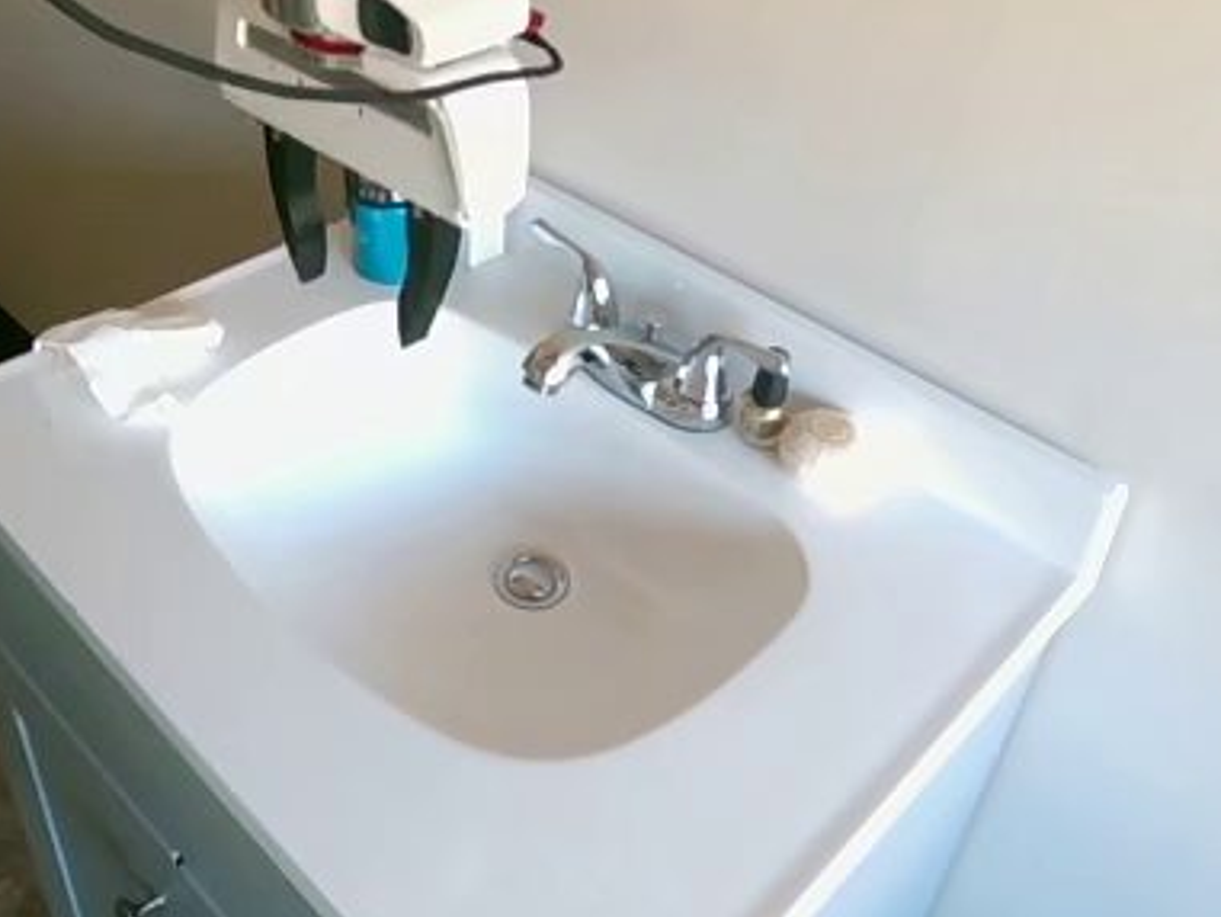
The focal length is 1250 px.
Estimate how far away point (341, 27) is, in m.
0.549
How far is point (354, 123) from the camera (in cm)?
60.2
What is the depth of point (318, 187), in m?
0.683
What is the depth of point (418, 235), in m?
0.611
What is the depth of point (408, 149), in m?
0.579
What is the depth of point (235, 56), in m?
0.655
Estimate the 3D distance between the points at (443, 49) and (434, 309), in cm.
16.7
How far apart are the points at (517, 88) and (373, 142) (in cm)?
8.0
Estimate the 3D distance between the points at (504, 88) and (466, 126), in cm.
2.8
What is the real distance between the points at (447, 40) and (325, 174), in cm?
17.8
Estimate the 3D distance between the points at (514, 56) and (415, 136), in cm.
5.8
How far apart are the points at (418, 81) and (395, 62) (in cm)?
1.4
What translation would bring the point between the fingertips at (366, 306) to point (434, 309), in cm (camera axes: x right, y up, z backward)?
3.9, -0.2, 3.9
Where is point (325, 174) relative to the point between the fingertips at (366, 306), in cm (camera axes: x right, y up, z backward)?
-2.2, 7.1, 0.8
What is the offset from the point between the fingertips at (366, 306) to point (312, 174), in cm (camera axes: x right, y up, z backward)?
-2.8, 7.1, 1.5
